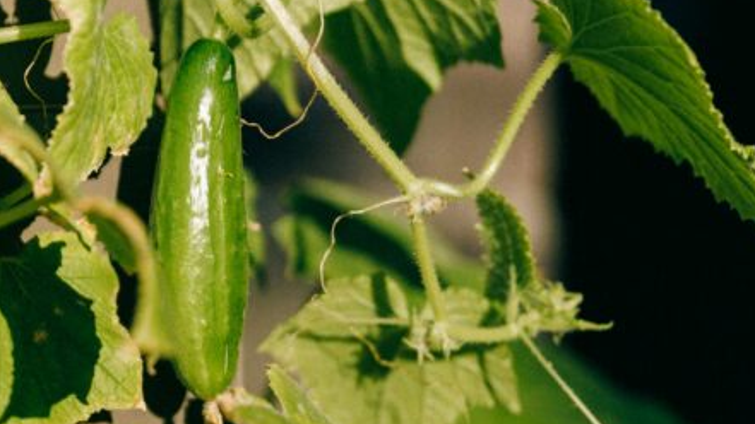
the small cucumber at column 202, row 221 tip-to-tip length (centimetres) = 12
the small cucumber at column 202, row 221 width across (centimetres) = 3
